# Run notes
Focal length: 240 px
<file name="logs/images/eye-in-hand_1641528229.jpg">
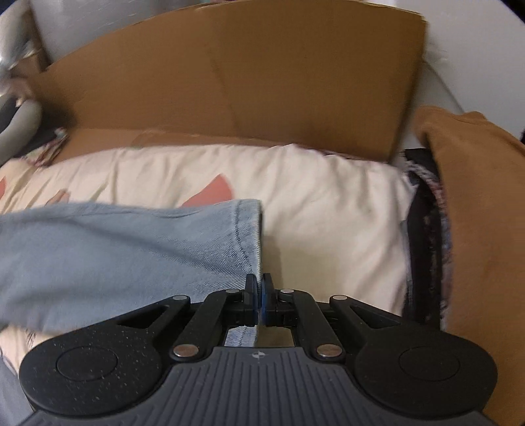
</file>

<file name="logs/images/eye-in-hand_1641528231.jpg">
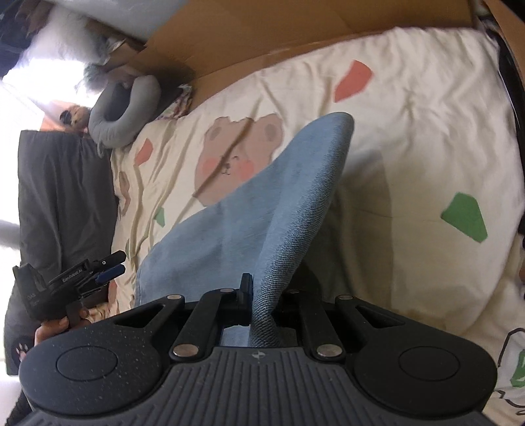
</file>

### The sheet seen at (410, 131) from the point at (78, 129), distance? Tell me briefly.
It comes to 0.983 m.

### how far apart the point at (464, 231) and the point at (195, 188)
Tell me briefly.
I get 0.457 m.

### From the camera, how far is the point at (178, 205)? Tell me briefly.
It's about 0.519 m away.

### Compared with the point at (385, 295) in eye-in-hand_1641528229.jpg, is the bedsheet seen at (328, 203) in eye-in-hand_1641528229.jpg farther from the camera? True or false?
True.

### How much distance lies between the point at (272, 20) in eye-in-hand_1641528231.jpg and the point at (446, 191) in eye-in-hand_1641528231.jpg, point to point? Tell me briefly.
Straight line: 0.433 m.

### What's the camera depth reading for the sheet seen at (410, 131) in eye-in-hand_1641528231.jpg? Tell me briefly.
Close to 0.229 m.

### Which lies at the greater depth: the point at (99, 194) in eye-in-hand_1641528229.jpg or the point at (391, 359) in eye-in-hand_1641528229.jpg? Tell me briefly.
My answer is the point at (99, 194) in eye-in-hand_1641528229.jpg.

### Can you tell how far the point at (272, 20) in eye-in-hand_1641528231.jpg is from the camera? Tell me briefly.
Approximately 0.358 m.

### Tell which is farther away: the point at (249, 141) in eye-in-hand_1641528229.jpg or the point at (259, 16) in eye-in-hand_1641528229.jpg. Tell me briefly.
The point at (249, 141) in eye-in-hand_1641528229.jpg is more distant.

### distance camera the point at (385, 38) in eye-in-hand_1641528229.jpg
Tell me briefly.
Close to 0.159 m.

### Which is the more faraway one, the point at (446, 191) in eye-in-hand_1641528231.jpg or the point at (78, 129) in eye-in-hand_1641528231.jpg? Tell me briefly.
The point at (78, 129) in eye-in-hand_1641528231.jpg is the more distant one.

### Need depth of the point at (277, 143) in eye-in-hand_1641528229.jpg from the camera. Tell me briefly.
It's roughly 0.354 m from the lens.

